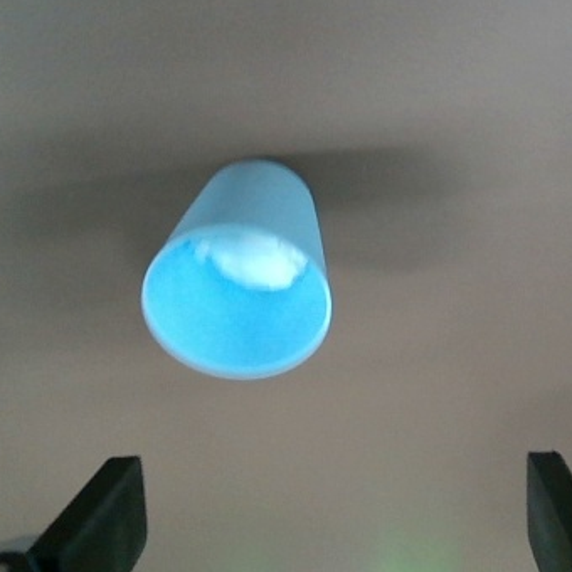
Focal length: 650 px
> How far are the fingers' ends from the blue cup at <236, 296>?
Looks like 170 millimeters.
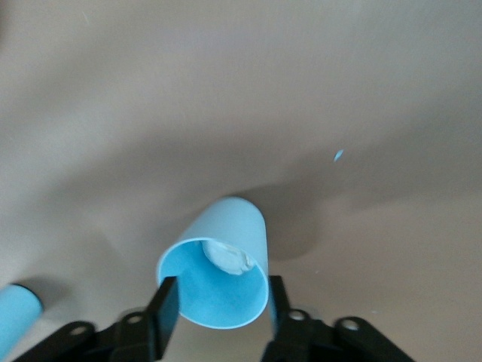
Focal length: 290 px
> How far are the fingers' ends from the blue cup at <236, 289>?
Looks like 42 millimeters.
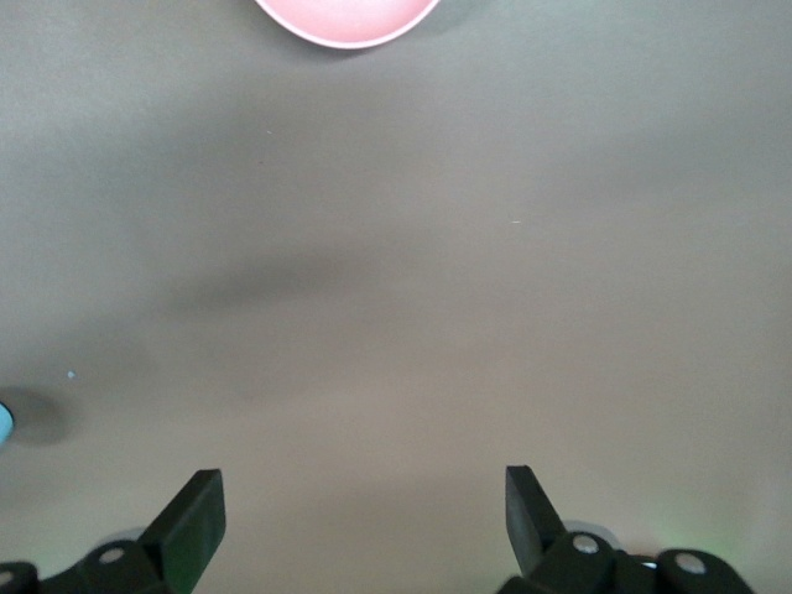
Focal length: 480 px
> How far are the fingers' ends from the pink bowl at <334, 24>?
Looks like 267 millimeters.
